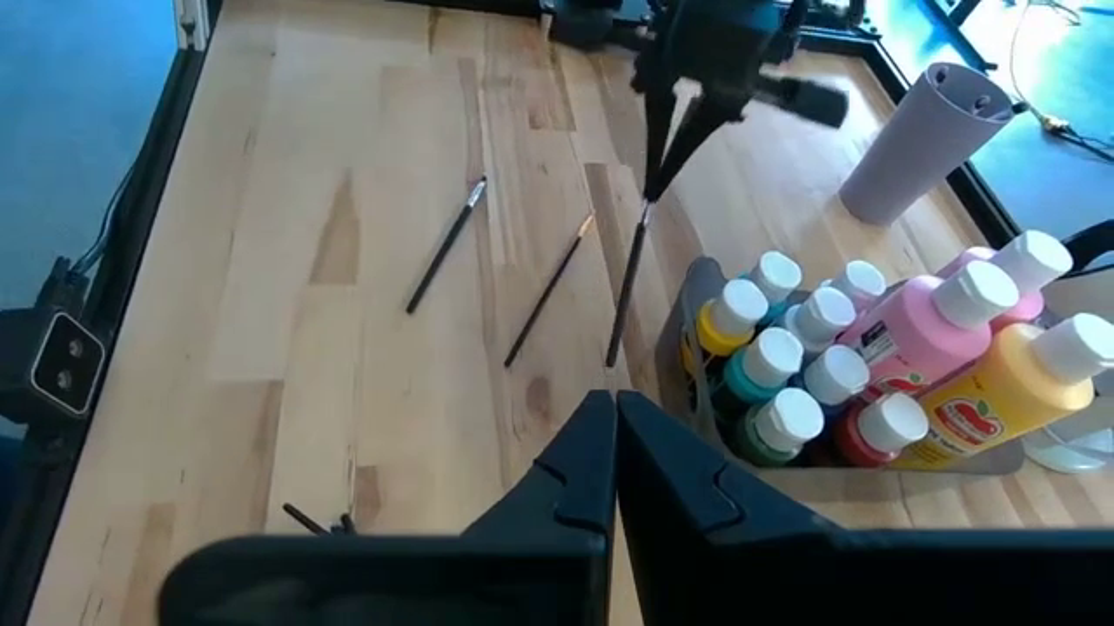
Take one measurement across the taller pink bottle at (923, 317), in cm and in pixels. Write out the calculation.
Physical span ≈ 4.9 cm
Edge pixels: (904, 285), (955, 369)
Apparent span = √((955 - 904)² + (369 - 285)²) = 98 px
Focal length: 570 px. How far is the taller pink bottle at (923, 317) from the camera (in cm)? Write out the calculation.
Distance = focal length × physical span / apparent span = 570 × 4.9 / 98 = 28.5 cm
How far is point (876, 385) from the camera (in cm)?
30.7
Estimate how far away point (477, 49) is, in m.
0.55
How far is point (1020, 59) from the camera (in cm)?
276.2
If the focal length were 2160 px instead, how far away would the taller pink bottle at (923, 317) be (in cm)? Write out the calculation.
Distance = focal length × physical span / apparent span = 2160 × 4.9 / 98 = 108.0 cm
